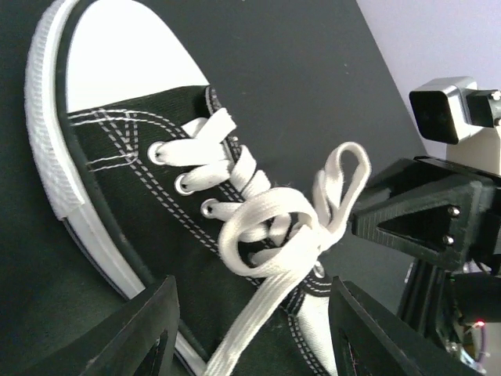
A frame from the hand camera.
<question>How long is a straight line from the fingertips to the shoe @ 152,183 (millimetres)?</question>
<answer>about 61 mm</answer>
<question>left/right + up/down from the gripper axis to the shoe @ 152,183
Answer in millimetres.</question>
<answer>left 41 mm, up 20 mm</answer>
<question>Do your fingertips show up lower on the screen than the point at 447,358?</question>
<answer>no</answer>
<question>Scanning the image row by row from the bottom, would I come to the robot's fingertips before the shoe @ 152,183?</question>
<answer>yes</answer>
